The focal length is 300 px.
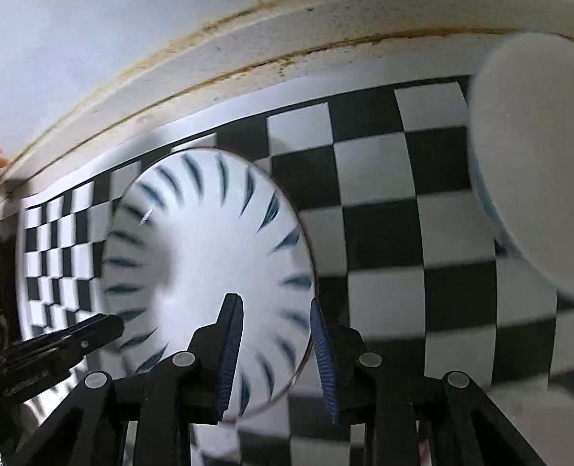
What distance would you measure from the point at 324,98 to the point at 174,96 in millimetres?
136

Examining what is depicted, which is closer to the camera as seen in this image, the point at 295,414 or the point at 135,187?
the point at 295,414

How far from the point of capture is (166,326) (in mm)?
209

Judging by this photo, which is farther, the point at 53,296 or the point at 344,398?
the point at 53,296

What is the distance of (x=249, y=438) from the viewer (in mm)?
181

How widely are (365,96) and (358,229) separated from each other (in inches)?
3.28

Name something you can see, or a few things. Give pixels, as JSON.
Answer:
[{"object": "plain white bowl", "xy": [560, 190]}]

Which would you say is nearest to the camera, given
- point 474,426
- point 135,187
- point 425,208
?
point 474,426

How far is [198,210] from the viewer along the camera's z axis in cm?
20.0

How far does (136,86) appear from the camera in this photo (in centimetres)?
20.3

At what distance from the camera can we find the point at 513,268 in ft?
0.42

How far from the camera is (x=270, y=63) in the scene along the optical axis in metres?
0.19

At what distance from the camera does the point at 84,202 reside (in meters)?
0.27

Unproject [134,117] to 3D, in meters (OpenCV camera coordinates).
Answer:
(-0.149, -0.114, 0.247)

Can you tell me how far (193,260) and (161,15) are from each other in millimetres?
175

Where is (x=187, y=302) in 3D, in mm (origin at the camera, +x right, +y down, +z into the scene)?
(-73, 51, 205)

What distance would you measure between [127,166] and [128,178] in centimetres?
1.3

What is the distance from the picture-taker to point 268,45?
171 millimetres
